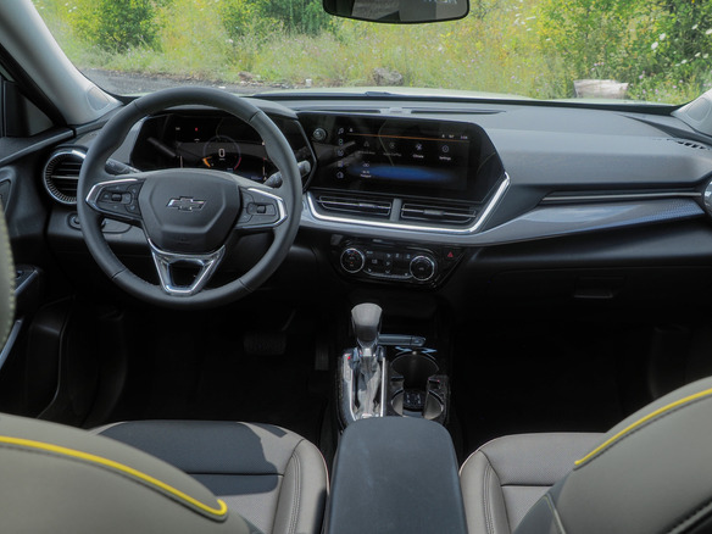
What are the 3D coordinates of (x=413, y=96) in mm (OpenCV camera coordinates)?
(219, -642, 2512)

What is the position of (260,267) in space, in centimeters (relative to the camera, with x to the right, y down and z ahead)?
(-24, 0, 170)

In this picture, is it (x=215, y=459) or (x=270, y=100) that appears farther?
(x=270, y=100)

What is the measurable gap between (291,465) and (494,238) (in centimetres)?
103

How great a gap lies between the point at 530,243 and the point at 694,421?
1.56 metres

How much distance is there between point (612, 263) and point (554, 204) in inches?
11.2

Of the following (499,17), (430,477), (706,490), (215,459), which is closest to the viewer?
(706,490)

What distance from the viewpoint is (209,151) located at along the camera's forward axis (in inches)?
93.3

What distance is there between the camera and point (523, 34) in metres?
2.61

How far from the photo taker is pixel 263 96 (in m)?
2.55

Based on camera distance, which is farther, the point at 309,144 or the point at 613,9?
the point at 613,9

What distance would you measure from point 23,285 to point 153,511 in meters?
1.78

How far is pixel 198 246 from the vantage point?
174 centimetres

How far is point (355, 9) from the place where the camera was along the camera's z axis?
211 centimetres

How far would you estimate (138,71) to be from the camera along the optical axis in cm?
266

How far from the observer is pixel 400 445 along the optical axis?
1.18 metres

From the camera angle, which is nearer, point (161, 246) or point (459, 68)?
point (161, 246)

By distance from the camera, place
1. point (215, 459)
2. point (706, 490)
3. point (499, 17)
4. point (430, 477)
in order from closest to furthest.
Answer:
point (706, 490) → point (430, 477) → point (215, 459) → point (499, 17)

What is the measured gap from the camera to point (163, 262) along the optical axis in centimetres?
175

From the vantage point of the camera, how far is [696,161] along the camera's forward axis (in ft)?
6.86

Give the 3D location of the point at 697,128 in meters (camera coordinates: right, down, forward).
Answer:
(1.17, -0.48, 2.26)

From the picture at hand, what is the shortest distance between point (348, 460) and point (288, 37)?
196cm

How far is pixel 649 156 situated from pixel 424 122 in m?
0.73
